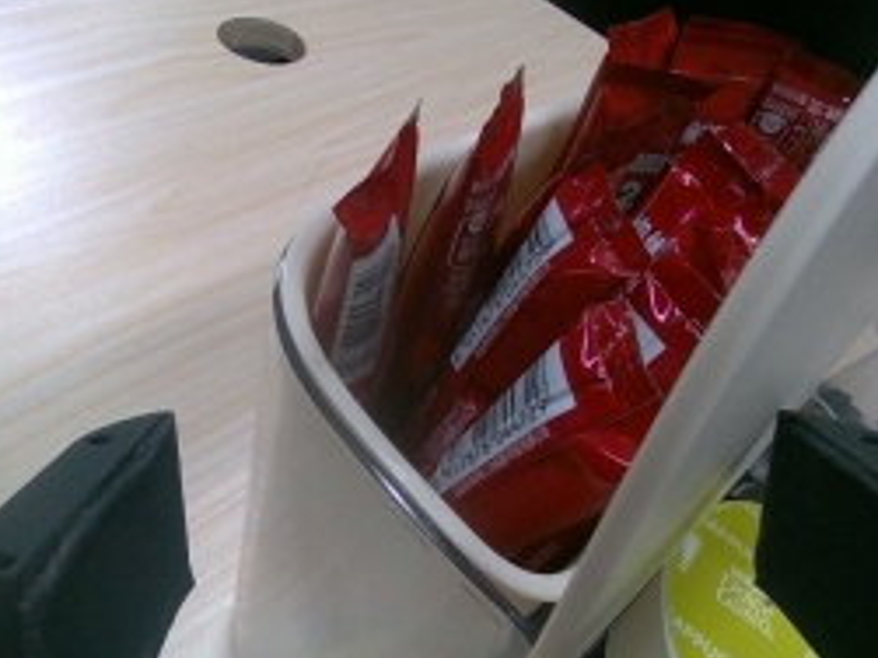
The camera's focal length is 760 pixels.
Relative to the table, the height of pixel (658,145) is 14 cm.
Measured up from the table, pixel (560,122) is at 14 cm.
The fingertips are 13 cm off the table.
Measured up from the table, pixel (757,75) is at 15 cm.
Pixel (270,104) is 0 cm above the table.
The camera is 22 cm above the table.
